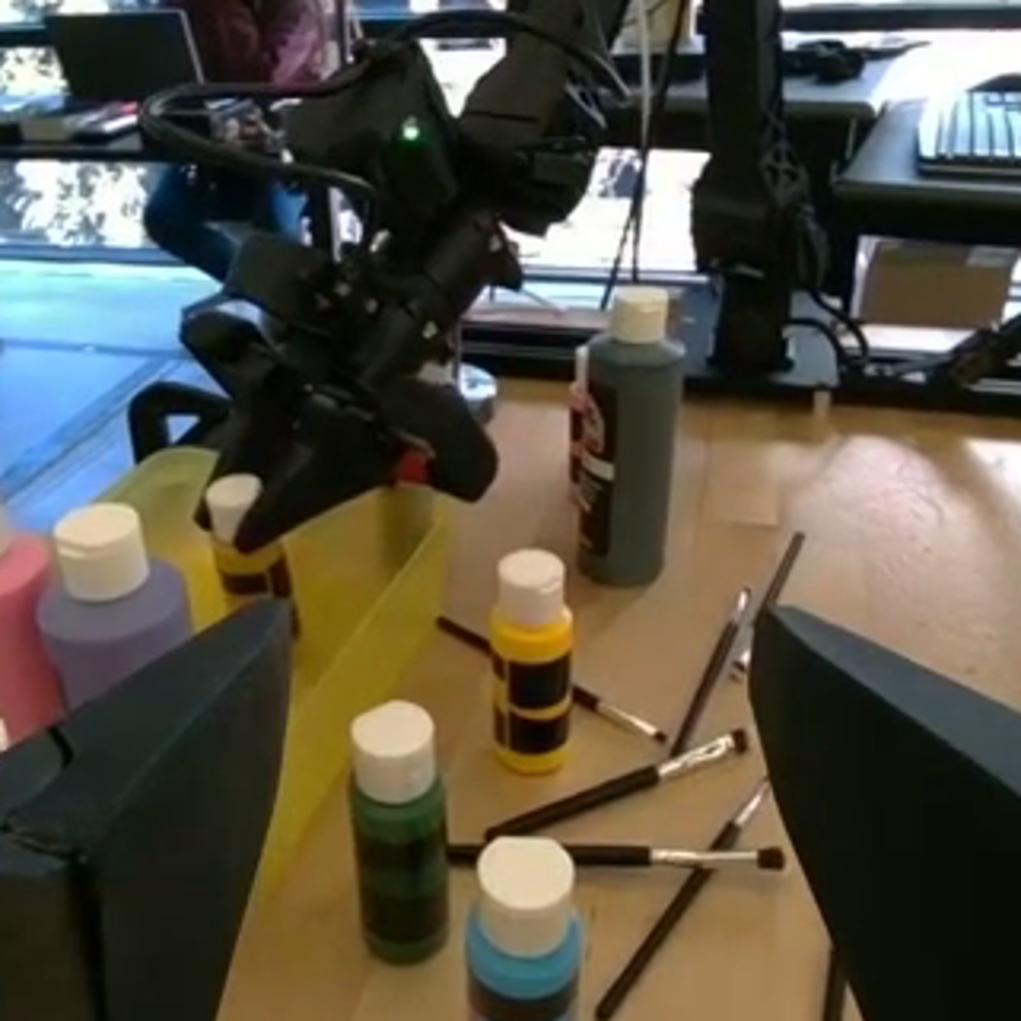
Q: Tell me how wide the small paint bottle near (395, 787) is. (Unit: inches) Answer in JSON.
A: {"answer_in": 1.2}
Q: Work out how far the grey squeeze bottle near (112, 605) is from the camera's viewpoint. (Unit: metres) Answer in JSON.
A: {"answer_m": 0.336}
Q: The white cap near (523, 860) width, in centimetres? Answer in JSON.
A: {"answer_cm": 2.4}
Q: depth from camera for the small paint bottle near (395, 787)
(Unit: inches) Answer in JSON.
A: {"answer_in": 13.2}
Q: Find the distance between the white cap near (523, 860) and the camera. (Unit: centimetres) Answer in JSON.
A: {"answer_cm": 29.0}
